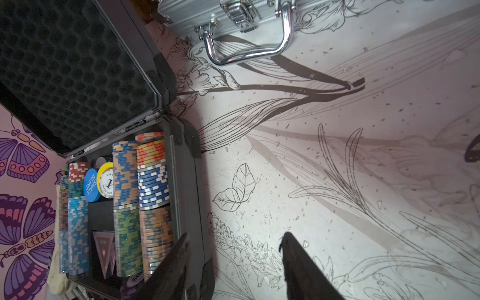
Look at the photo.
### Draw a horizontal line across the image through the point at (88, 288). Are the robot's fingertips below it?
No

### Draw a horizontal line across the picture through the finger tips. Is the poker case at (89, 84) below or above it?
Above

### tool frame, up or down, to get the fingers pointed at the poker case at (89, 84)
Up

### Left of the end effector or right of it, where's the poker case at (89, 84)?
left

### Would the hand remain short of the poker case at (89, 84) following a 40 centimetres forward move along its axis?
No

